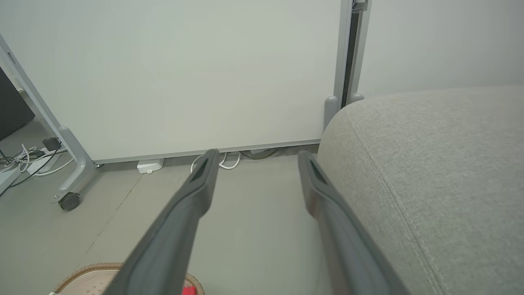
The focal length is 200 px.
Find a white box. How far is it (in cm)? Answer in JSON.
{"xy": [150, 166], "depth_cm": 80.9}
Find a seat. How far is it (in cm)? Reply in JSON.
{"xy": [442, 164], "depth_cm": 19.8}
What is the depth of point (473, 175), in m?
0.18
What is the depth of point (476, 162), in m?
0.18
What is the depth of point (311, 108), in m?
0.66
